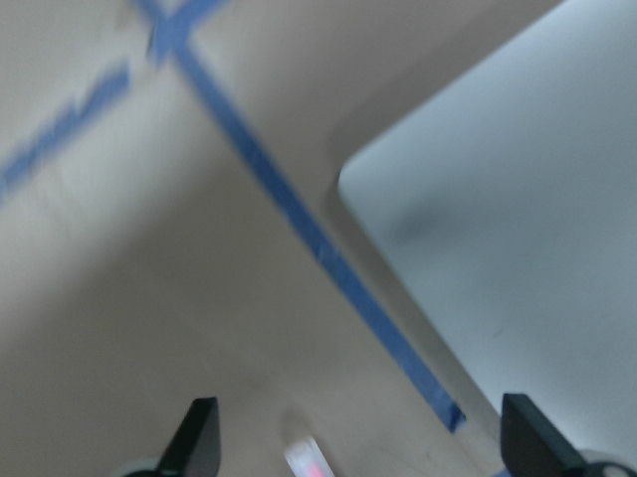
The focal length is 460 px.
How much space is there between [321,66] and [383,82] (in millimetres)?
29

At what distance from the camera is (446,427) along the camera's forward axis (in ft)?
0.767

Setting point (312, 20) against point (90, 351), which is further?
point (90, 351)

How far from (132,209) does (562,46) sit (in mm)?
207

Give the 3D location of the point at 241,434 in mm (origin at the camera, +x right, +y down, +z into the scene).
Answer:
(-41, 99, 235)

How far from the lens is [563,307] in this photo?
0.713 feet

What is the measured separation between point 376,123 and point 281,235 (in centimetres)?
6.8

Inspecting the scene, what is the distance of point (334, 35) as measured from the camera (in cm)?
20.4

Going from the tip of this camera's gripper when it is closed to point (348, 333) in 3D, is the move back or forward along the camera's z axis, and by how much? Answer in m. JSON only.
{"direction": "forward", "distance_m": 0.066}

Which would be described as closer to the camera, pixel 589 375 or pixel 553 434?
pixel 553 434

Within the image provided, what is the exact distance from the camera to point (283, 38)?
0.670ft

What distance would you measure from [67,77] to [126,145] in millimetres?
39

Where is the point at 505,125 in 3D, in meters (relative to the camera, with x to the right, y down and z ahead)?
(0.082, -0.052, 0.207)

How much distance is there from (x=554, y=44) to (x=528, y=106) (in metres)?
0.029

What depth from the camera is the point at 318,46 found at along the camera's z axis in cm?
20.5

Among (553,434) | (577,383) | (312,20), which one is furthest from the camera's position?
(577,383)

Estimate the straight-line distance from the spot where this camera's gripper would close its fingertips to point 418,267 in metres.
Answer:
0.077

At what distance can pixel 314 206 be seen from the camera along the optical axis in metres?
0.216

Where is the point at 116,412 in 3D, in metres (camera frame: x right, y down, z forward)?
(-0.103, 0.087, 0.233)

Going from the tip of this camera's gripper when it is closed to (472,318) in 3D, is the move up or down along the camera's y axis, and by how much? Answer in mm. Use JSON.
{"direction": "up", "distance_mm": 21}

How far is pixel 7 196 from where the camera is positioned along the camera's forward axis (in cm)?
21.4

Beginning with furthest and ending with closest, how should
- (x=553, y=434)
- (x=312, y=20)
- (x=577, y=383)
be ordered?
(x=577, y=383)
(x=312, y=20)
(x=553, y=434)

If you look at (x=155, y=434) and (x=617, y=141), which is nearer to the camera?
(x=617, y=141)

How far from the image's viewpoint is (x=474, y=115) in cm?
20.7

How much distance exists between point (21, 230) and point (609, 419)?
299 millimetres

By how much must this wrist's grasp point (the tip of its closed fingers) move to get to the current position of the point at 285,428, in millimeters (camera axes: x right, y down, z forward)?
(-31, 38, 74)

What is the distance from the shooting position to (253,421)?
0.234 meters
